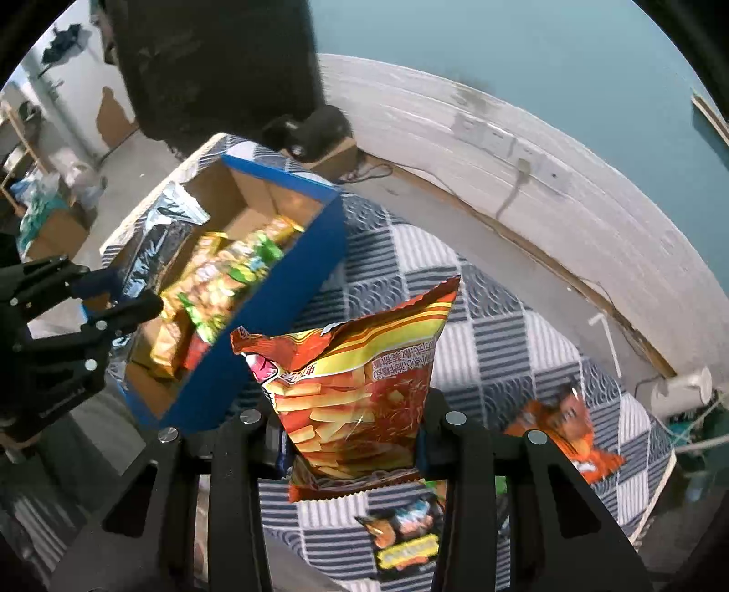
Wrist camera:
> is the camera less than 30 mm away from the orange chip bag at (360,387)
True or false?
false
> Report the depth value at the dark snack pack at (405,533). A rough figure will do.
206 mm
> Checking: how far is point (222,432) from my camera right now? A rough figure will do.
68 mm
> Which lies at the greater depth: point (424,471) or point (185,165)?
point (185,165)
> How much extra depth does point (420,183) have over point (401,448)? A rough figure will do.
830 mm
